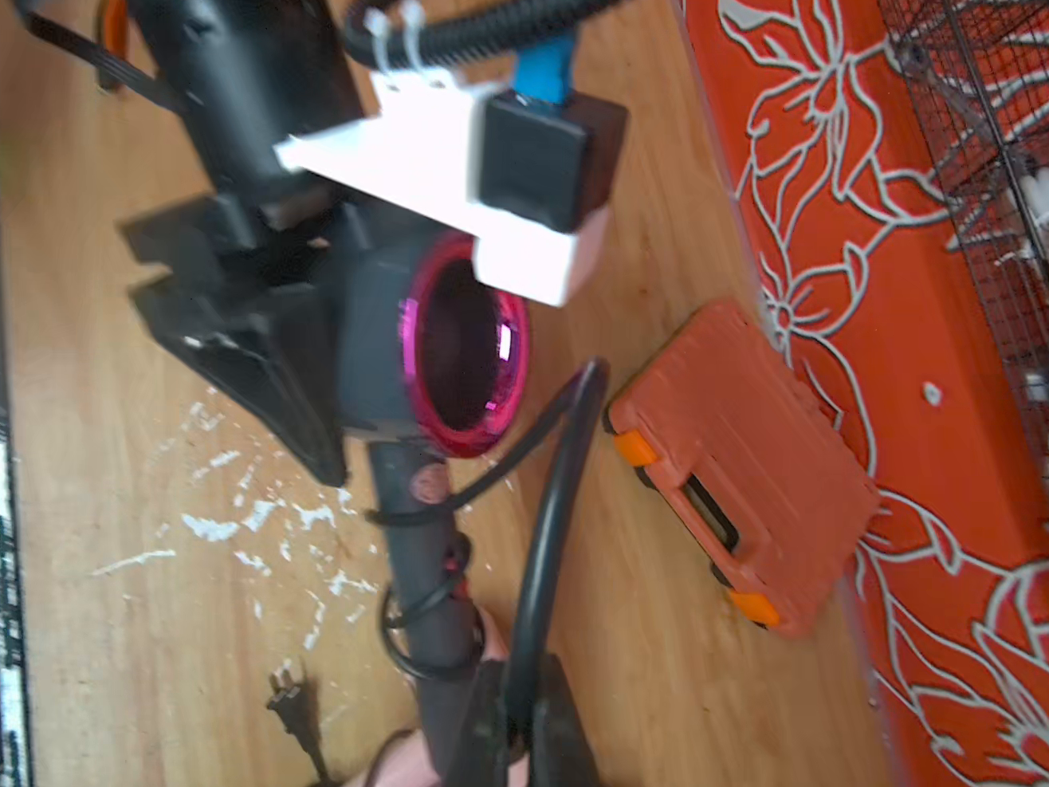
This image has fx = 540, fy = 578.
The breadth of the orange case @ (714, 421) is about 10.6 in.
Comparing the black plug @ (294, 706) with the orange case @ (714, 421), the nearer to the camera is the black plug.
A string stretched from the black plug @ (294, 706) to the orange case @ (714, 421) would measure 17.2 in.
